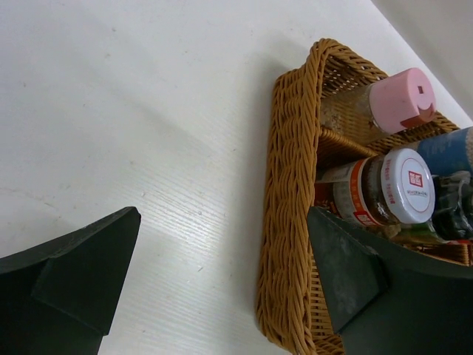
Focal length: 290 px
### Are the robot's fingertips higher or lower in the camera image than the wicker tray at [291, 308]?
higher

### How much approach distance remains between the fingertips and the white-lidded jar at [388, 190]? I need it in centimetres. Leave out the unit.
5.3

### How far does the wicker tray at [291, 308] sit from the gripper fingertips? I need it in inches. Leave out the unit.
4.0

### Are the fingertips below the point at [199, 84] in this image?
yes

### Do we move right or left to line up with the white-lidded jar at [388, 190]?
right

